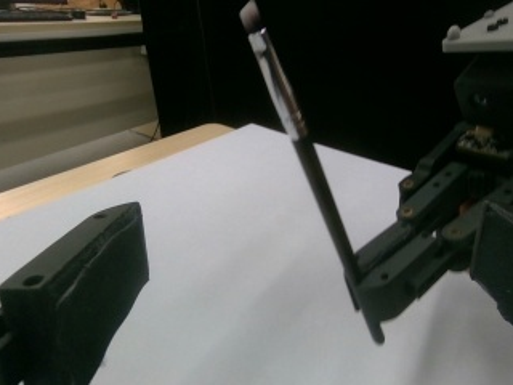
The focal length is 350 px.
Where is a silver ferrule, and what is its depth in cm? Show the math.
Pixel: (281, 92)
Endpoints: (257, 33), (299, 139)
Span in the image = sqrt((299 - 257)^2 + (139 - 33)^2) = 114 px
Real span: about 3.1 cm
Depth = focal length * real span / span in the image = 350 * 3.1 / 114 = 9.5 cm
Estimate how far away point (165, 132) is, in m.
1.423
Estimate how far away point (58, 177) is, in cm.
47.7
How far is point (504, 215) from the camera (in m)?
0.079
